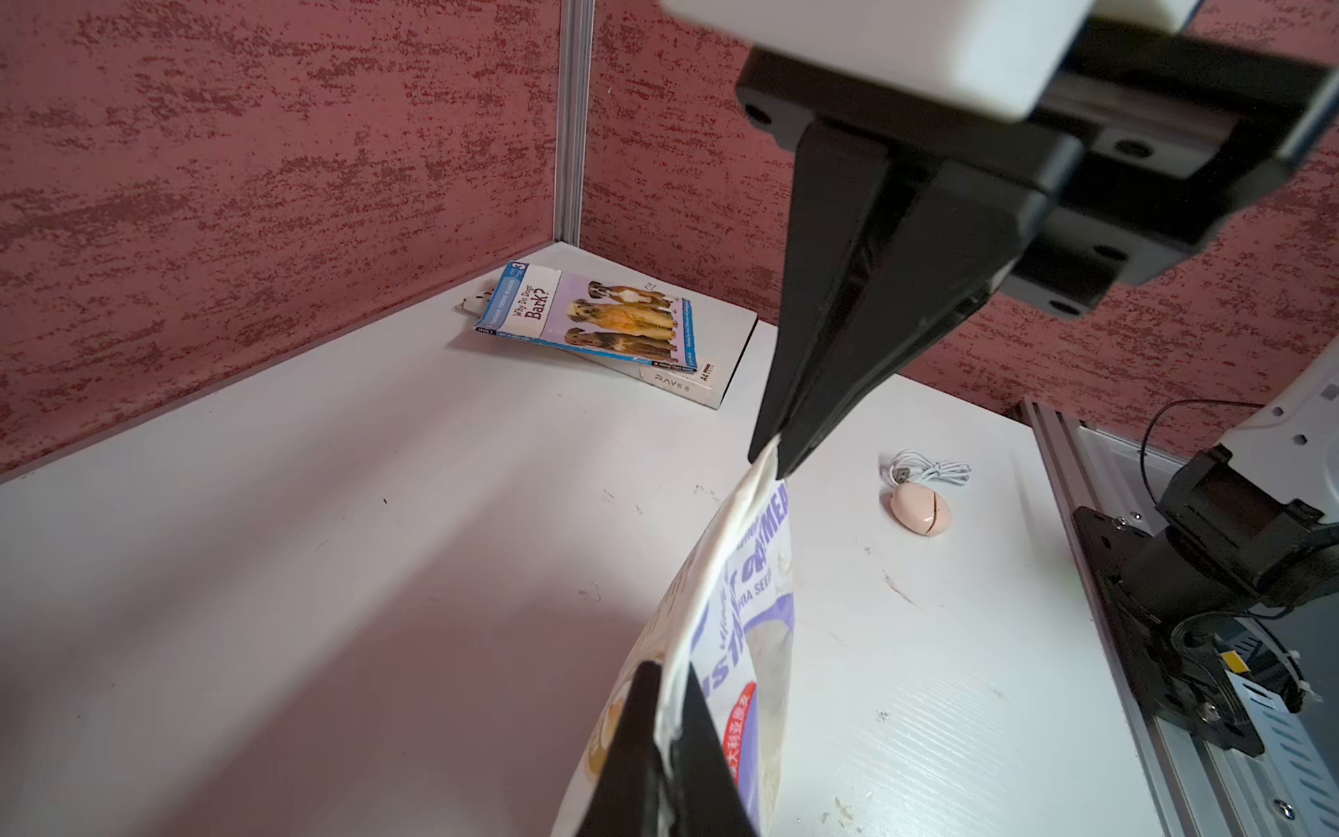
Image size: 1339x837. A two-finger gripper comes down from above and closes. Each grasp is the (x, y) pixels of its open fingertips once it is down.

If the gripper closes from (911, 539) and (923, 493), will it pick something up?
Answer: Yes

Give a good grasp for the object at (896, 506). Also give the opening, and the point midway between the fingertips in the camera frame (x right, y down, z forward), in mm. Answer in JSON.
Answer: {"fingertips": [[881, 488], [955, 542]], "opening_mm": 71, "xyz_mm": [227, 84, 425]}

